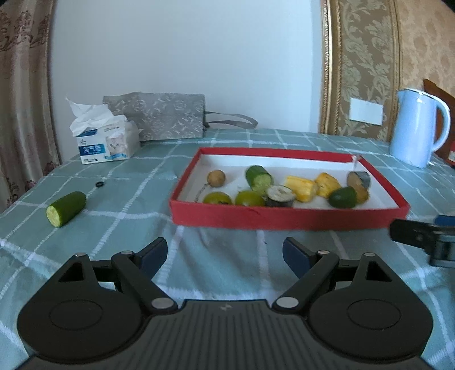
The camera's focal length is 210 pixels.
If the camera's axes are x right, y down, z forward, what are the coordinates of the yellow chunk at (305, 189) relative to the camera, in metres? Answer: (0.108, 0.000, 0.274)
